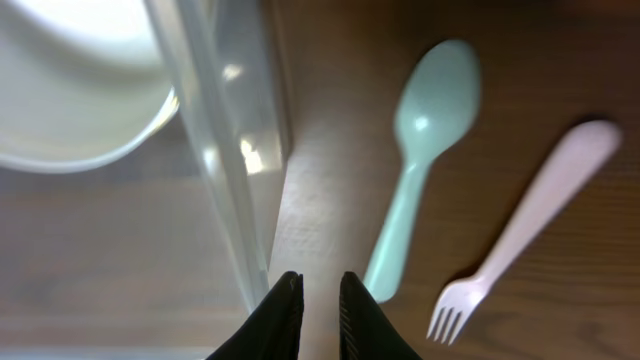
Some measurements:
1. Out of the spot at (x=167, y=280) and the spot at (x=116, y=170), which is closer in? Tell me briefly.
The spot at (x=116, y=170).
2. distance from camera to the spot at (x=451, y=82)? (in meters) A rough figure will do. Tell me briefly.
Estimated at 0.14 meters.
3. Tell me how far into the scene the spot at (x=405, y=226) sits, measured from the camera. (in meters) A rough figure will do. Tell me briefly.
0.18 meters or so.
4. What distance separates the spot at (x=167, y=280) from the spot at (x=102, y=81)? (in meters) A rough figure will do. Tell me briefly.
I'd say 0.14 meters.
5. How far is the spot at (x=213, y=326) from where the picture was taken? (in meters) A rough figure will do. Tell me briefly.
Looks like 0.25 meters.
